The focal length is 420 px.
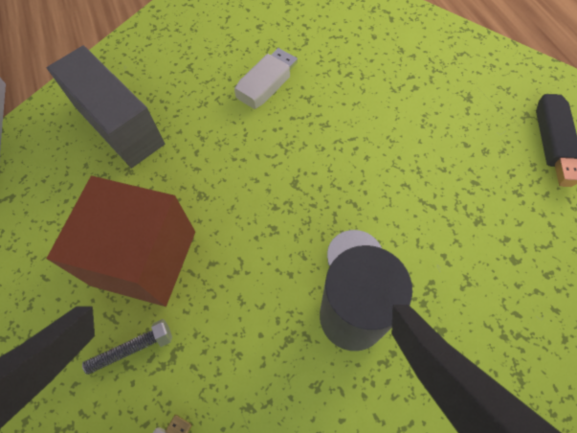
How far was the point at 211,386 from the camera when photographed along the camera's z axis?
174mm

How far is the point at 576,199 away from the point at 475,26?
0.122 meters

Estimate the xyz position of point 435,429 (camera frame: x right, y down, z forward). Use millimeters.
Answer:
(57, 83, 166)

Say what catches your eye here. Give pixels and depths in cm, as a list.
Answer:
- block [107,105]: 19.8 cm
- plug [265,78]: 23.1 cm
- bolt [129,347]: 17.4 cm
- cube [124,240]: 16.2 cm
- cylinder [363,296]: 13.9 cm

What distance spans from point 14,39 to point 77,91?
0.347ft

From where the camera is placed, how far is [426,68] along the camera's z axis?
0.244m

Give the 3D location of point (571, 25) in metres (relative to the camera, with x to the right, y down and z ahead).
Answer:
(0.172, -0.116, 0.256)

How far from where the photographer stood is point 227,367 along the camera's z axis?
0.582 feet

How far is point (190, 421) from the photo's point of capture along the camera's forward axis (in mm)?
169

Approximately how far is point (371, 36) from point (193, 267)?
172mm

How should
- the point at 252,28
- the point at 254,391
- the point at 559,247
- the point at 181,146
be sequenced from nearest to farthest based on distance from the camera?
1. the point at 254,391
2. the point at 559,247
3. the point at 181,146
4. the point at 252,28

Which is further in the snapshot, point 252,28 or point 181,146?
point 252,28

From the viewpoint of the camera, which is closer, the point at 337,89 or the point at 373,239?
the point at 373,239

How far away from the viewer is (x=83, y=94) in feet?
0.659

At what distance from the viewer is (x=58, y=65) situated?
209 mm

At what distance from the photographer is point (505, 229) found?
200mm

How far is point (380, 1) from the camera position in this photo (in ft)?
0.880

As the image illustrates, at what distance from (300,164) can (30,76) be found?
171 mm
